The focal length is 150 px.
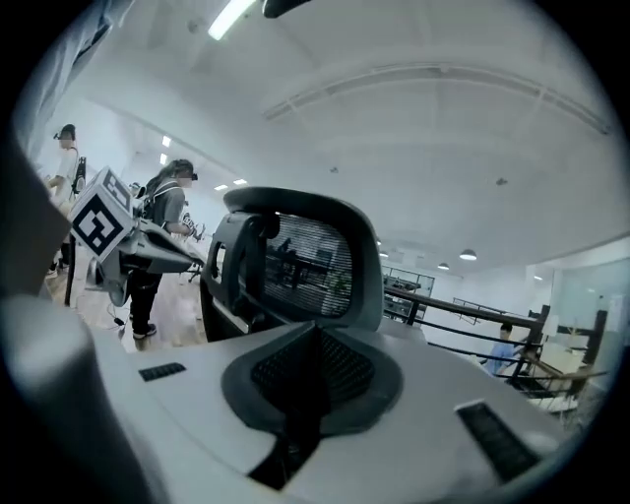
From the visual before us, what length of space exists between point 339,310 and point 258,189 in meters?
0.178

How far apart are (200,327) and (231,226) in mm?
1837

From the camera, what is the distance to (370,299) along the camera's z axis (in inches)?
6.54

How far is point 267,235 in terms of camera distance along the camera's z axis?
0.177 metres

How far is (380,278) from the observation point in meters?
0.168

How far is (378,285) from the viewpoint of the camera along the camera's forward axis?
0.167 m

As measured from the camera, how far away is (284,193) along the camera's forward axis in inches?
5.97

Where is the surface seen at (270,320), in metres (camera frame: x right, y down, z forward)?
(-0.055, 0.086, 0.164)

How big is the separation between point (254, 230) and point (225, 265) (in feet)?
0.165

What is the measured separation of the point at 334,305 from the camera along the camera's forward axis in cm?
17.6

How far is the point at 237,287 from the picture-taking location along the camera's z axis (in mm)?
152

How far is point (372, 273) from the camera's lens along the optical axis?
0.164 m

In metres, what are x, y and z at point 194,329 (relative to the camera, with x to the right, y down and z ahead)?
(-1.295, 0.855, 1.193)

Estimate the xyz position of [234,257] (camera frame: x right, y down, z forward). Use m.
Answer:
(-0.087, 0.009, 0.146)

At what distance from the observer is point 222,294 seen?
0.152m

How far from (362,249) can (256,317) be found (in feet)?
0.477
